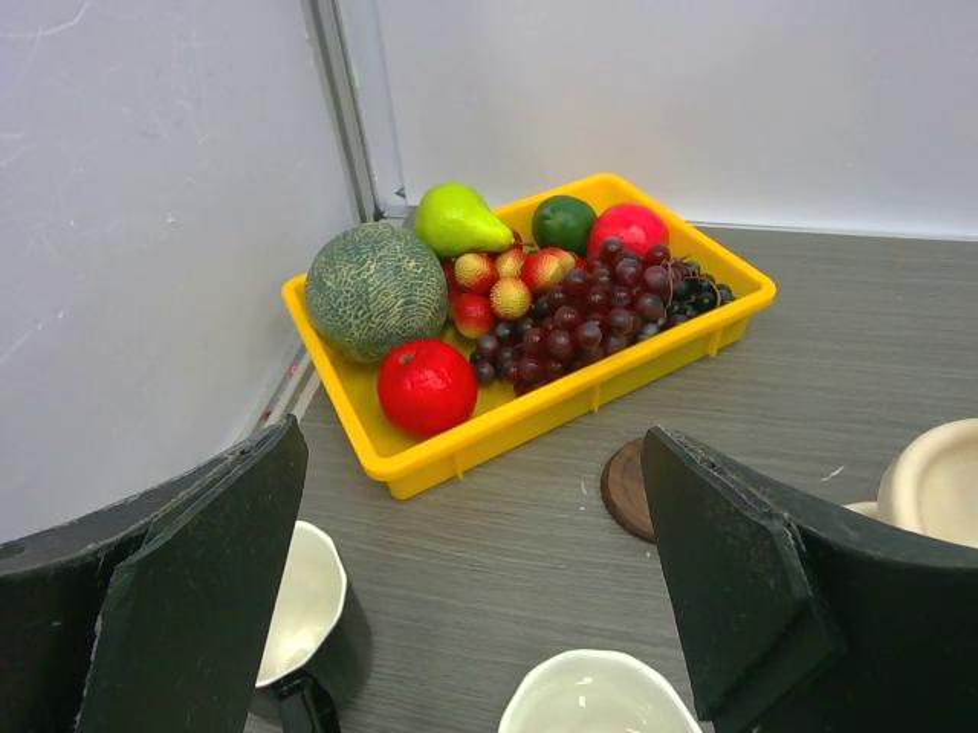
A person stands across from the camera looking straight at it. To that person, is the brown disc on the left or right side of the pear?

left

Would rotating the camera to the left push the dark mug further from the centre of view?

no

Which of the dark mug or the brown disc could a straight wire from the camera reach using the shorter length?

the dark mug

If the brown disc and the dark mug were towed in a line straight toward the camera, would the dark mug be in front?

yes

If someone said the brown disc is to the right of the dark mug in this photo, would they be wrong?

no

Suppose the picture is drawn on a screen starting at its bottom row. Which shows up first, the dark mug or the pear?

the dark mug

